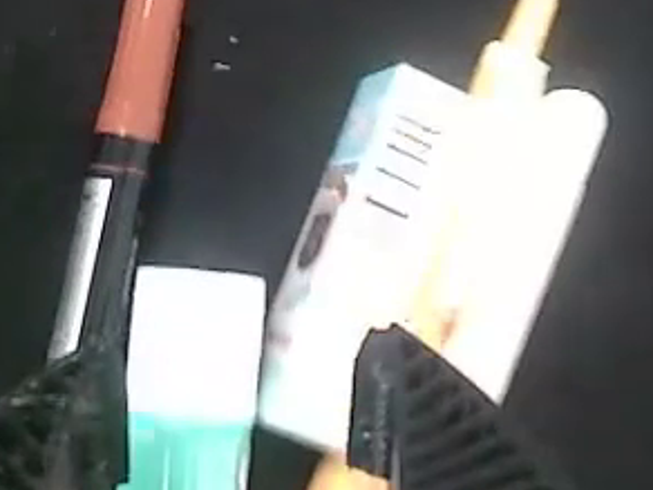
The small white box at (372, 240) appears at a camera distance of 0.15 meters.
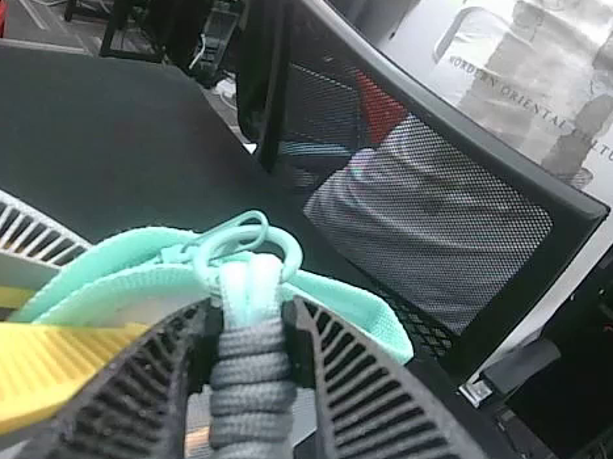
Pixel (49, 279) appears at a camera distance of 0.14 meters.
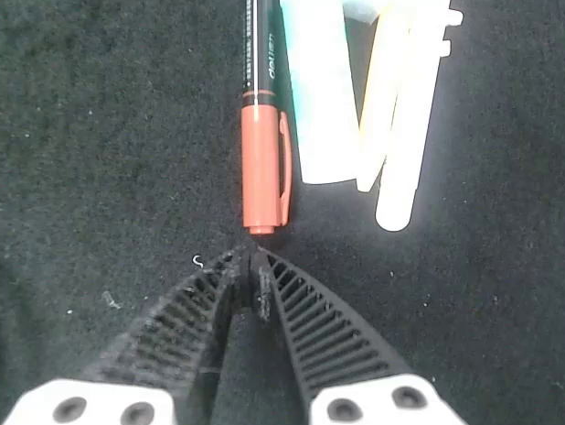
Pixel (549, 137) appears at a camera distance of 0.15 meters.
